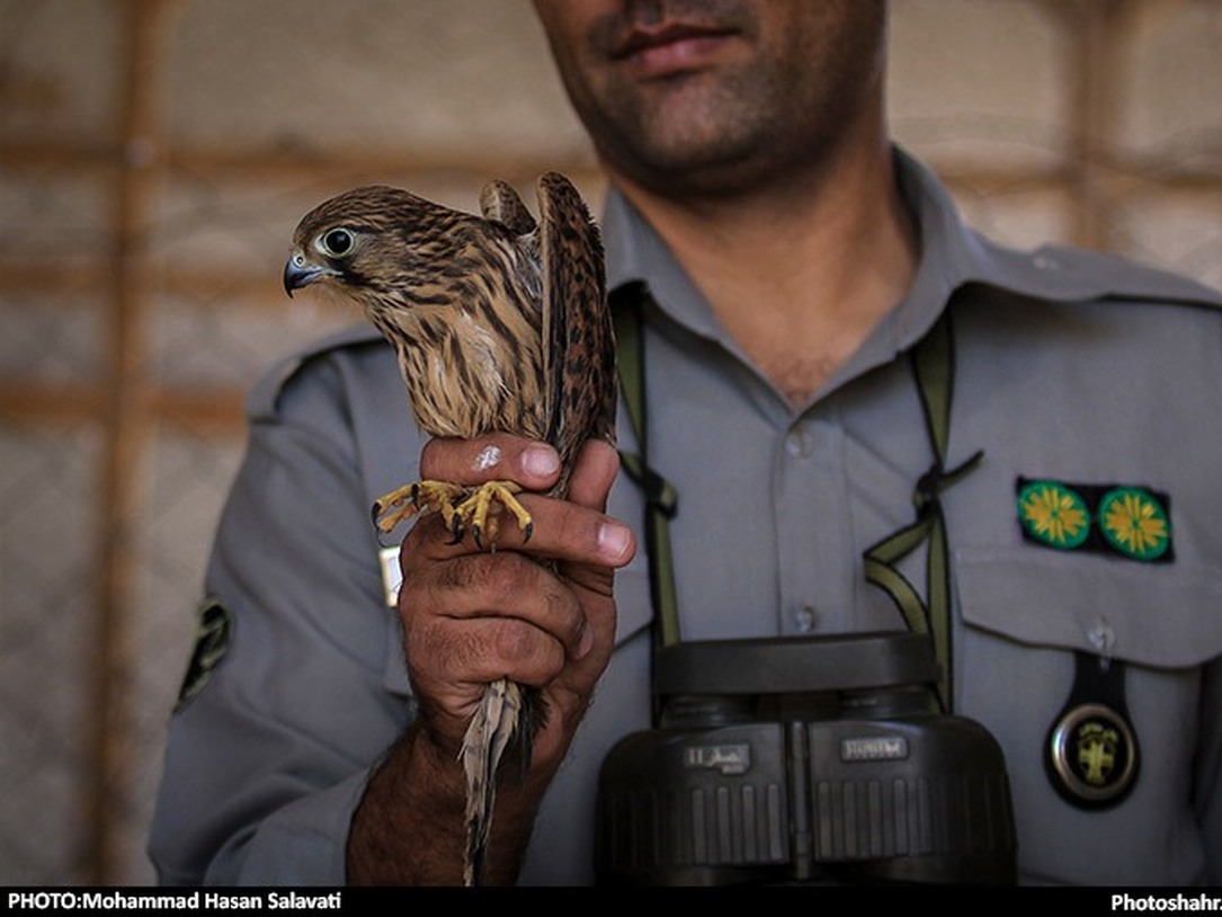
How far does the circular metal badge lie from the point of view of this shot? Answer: around 1.42 meters
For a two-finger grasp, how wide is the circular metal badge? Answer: around 0.05 meters
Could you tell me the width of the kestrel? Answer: around 0.12 meters
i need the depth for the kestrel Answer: around 1.03 meters
